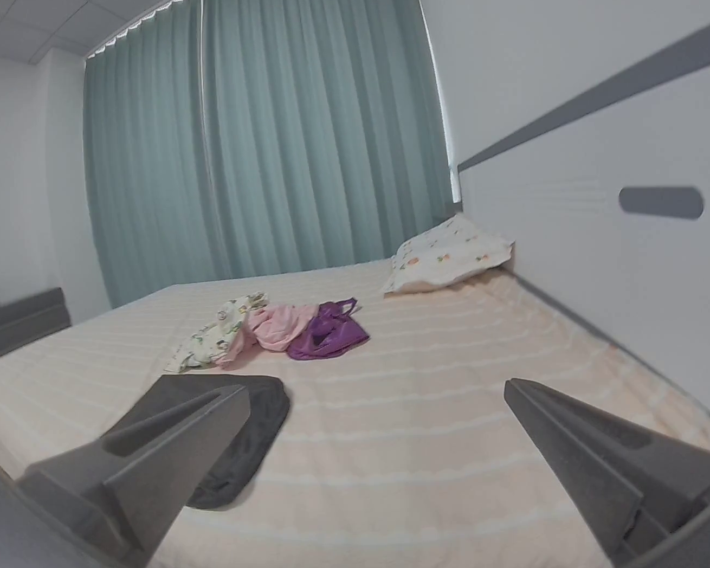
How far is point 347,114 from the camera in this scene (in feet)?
5.364

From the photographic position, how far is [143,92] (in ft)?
5.703

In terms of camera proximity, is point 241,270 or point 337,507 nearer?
point 337,507

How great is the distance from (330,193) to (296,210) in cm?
27.2

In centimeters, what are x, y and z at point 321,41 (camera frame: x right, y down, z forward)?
(-25.4, -163.5, 149.4)

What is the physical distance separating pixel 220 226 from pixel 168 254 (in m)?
0.621

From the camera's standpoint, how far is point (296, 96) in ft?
5.362

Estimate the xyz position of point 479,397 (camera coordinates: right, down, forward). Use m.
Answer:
(0.192, 0.181, 0.408)

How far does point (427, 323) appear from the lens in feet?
2.271

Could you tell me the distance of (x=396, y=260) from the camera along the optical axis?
126.0 cm

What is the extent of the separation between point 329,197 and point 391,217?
434mm

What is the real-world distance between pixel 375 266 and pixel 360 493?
1.178 metres

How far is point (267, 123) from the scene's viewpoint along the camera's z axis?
1714mm

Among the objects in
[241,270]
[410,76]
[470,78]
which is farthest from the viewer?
[241,270]

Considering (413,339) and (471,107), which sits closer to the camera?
(413,339)

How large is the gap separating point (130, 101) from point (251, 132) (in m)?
1.383

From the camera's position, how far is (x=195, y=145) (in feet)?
5.960

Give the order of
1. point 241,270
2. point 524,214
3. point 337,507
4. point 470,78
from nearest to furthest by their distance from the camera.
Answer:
point 337,507
point 524,214
point 470,78
point 241,270

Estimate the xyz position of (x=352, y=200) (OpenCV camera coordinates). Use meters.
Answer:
(-0.018, -0.546, 1.805)

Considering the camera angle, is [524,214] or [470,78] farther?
[470,78]

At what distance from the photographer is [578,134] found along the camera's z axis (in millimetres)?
374

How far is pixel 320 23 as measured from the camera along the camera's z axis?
57.14 inches

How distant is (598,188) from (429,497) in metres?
0.517
